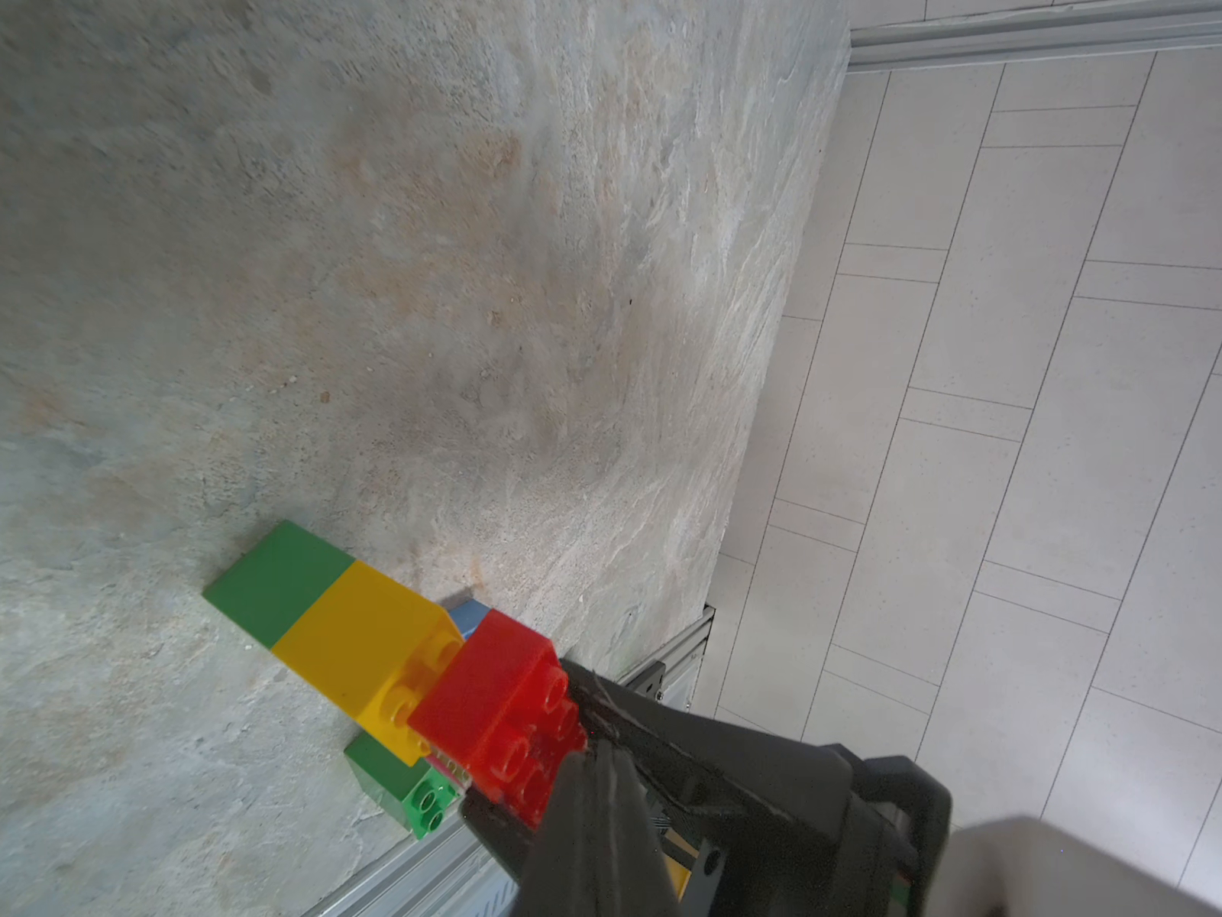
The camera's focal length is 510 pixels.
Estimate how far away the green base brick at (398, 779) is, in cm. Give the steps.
Real size ≈ 4.9 cm
Opposite edges: (352, 739), (442, 817)
Apparent size = √((442 − 352)² + (817 − 739)²) = 119 px
Distance = focal length × real size ÷ apparent size = 510 × 4.9 ÷ 119 = 21.0 cm
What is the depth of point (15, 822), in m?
0.128
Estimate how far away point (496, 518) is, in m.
0.263
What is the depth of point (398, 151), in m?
0.167
